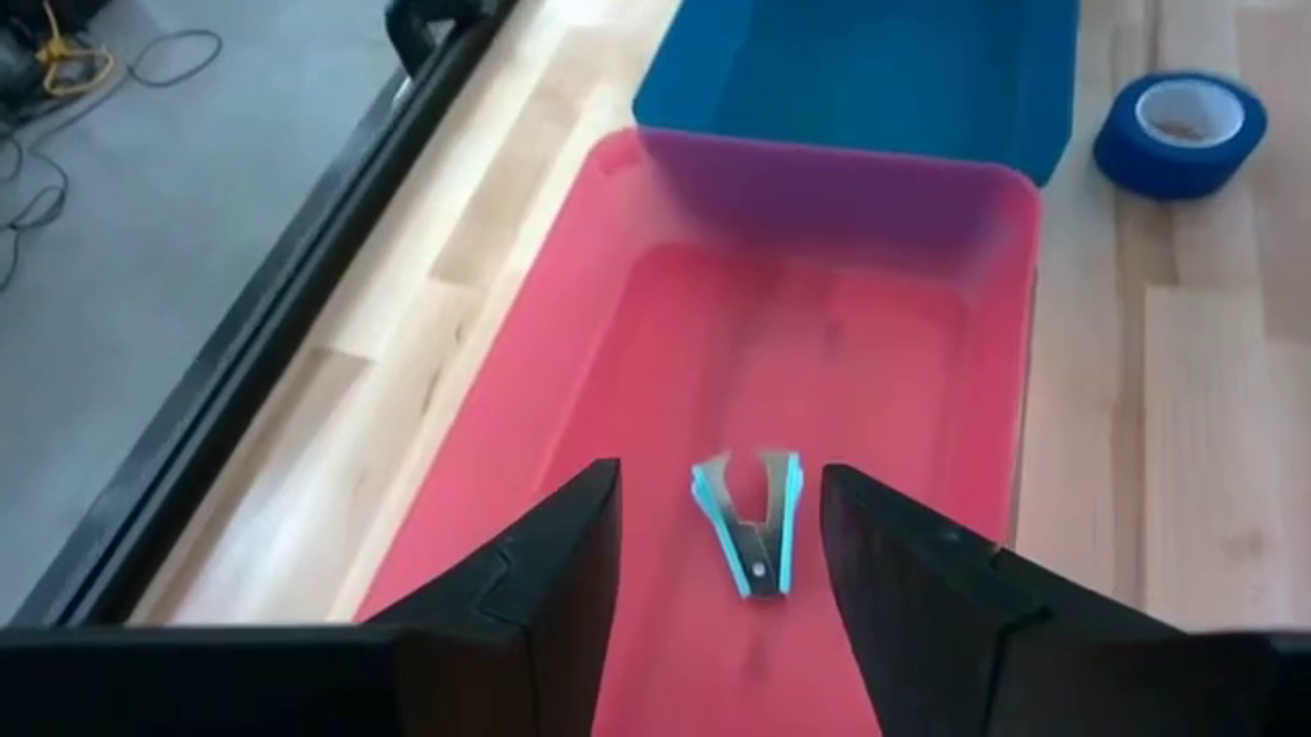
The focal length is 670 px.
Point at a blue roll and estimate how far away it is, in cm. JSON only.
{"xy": [1180, 134], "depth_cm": 30.0}
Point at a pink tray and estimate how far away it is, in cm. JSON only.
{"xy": [775, 293], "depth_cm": 32.1}
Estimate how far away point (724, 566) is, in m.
0.27
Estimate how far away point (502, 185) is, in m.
0.39
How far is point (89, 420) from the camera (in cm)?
149.6
